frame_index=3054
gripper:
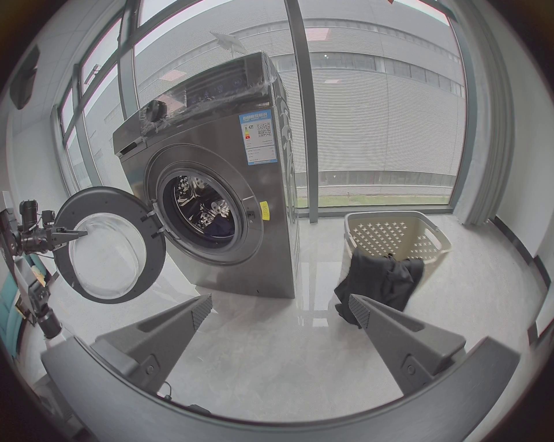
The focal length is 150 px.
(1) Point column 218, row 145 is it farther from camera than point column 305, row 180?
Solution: no
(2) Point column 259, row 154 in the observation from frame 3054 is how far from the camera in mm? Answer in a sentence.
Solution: I'd say 305 millimetres.
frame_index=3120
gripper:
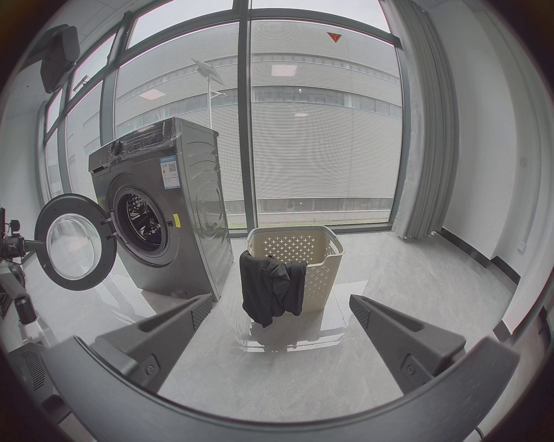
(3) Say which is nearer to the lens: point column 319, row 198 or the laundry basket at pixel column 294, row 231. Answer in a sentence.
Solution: It looks like the laundry basket at pixel column 294, row 231 is nearer.
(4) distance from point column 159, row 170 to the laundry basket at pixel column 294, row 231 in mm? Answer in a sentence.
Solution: I get 619 millimetres.
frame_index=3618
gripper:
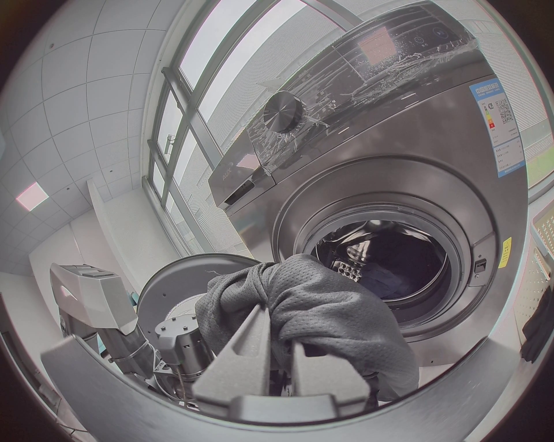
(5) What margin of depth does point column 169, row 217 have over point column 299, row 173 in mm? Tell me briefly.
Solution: Just about 3016 millimetres.
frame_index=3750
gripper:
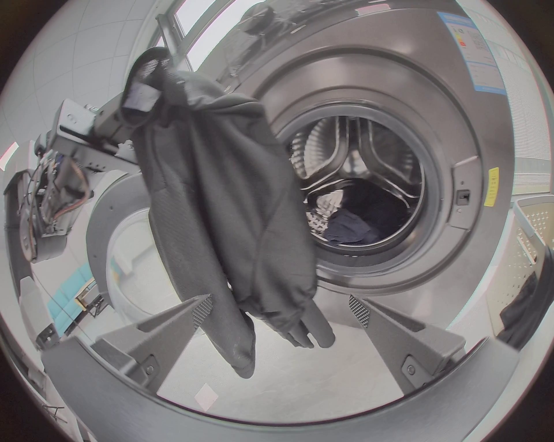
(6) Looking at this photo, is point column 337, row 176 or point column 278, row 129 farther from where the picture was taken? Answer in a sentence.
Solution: Point column 337, row 176 is farther.
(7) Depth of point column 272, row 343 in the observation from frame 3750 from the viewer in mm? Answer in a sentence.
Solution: It's 470 millimetres away.
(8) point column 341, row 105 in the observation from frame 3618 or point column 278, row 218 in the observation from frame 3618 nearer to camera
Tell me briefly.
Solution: Point column 341, row 105 in the observation from frame 3618.
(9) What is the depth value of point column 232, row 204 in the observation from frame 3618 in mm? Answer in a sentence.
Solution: It's about 358 millimetres away.
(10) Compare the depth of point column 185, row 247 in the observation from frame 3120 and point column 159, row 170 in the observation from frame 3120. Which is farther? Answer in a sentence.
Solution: It's point column 185, row 247 in the observation from frame 3120.
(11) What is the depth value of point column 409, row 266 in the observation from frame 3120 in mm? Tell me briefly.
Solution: Looks like 839 millimetres.
